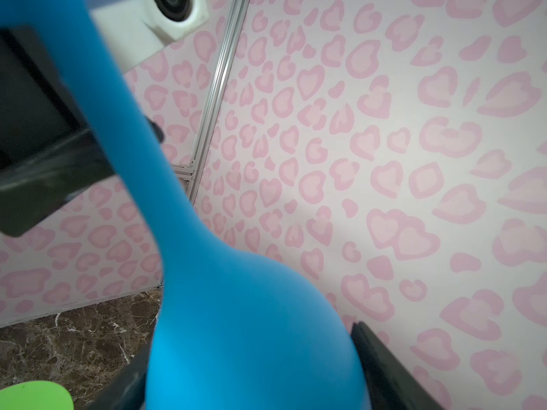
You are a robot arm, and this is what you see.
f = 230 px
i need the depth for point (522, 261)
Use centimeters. About 34.3 cm.
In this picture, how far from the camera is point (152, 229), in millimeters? About 48 mm.
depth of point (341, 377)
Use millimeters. About 62 mm.
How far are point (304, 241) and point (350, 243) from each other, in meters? About 0.106 m.
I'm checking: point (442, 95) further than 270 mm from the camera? Yes.
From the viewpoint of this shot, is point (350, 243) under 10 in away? No.
